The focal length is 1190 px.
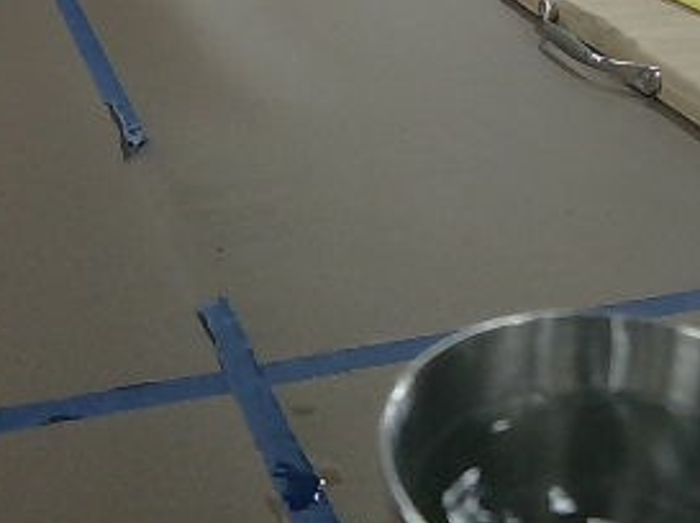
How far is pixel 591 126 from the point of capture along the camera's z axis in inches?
19.46

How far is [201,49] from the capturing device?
0.56 m

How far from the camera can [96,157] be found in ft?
1.46

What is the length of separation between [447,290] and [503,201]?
0.07 m

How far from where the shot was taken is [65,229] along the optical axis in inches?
15.54

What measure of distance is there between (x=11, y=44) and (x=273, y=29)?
0.12 metres

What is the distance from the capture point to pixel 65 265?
0.38 metres

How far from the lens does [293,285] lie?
1.210ft

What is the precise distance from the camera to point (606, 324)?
21.9cm

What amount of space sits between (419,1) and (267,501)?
16.43 inches

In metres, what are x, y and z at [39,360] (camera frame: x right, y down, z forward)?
(-0.082, 0.026, 0.330)

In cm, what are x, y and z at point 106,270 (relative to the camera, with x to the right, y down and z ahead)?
(-7.4, 0.2, 37.4)

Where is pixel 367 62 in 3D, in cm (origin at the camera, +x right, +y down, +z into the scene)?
(0.8, -9.3, 55.2)

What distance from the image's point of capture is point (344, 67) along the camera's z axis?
544mm

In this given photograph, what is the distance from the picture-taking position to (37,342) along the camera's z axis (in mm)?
337

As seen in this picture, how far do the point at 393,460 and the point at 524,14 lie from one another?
1.564ft

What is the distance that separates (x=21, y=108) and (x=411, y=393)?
31.9 cm

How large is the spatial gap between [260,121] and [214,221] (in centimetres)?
9.0
